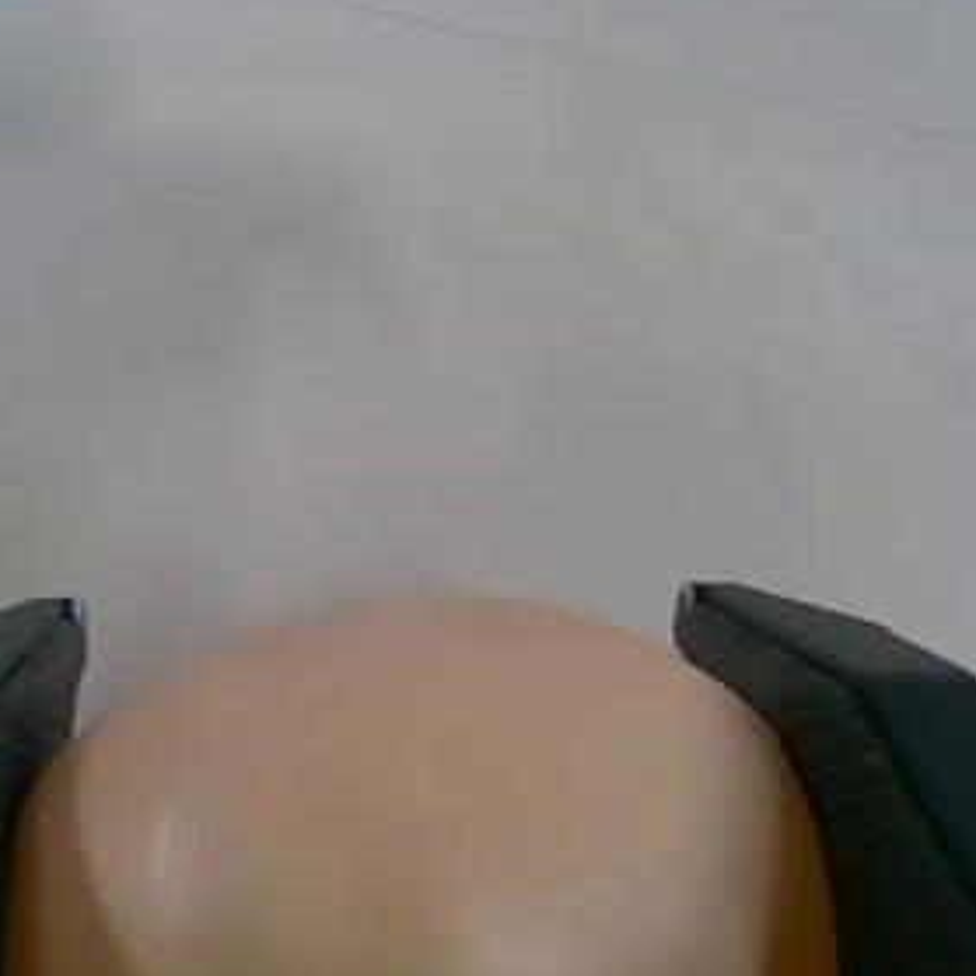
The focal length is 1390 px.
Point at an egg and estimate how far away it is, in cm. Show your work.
Location: (421, 939)
Edges: (8, 956), (834, 956)
Size in pixels = 834 - 8 = 826 px
Physical size ≈ 4.3 cm
Depth = focal length × physical size / size in pixels = 1390 × 4.3 / 826 = 7.2 cm
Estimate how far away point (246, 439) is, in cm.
16.0
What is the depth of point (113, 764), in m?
0.075
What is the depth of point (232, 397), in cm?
16.6
